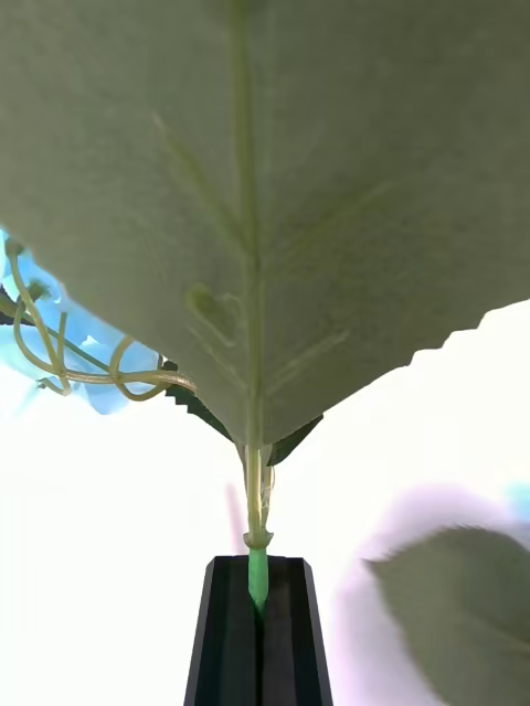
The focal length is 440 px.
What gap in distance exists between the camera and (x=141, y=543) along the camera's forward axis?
0.292m

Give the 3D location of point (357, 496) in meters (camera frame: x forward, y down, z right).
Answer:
(0.280, 0.093, 0.061)

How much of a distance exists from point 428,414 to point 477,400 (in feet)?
0.109

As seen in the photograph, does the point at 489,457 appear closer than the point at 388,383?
Yes

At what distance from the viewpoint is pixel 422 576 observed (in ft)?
0.805

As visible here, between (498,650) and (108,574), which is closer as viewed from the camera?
(498,650)

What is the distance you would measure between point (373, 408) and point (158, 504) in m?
0.167

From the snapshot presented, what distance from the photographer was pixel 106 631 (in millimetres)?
268

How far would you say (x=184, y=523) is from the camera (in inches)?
11.50

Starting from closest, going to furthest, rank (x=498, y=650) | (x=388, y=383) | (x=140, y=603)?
1. (x=498, y=650)
2. (x=140, y=603)
3. (x=388, y=383)

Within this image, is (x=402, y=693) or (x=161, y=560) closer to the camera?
(x=402, y=693)

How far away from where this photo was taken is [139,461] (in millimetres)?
326

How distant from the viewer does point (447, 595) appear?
23.7 cm

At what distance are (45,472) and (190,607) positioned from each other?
0.162m

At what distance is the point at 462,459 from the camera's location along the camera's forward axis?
0.904 ft

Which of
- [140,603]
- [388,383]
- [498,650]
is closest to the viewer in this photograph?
[498,650]

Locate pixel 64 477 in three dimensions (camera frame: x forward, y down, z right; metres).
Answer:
(0.334, 0.096, -0.154)

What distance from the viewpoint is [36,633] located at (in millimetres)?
278

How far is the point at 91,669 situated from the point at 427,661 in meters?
0.195

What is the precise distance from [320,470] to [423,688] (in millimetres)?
127

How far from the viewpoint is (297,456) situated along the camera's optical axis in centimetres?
30.7

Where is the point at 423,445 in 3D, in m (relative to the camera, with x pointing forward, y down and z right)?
(0.287, 0.061, 0.107)

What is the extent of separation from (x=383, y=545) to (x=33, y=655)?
23.1cm
